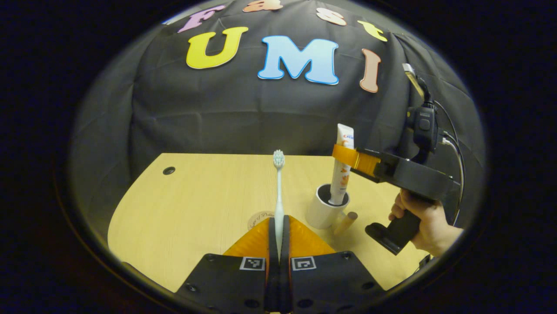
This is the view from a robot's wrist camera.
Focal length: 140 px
Of the white round cup at column 324, row 212 and the round printed coaster at column 257, row 218, nearest the camera position is the white round cup.
Measured from the camera, the light wooden desktop at column 196, row 204 is 34.8 centimeters away.
The camera is separated from the white plastic toothpaste tube at column 342, row 170 by 23.1 centimeters.
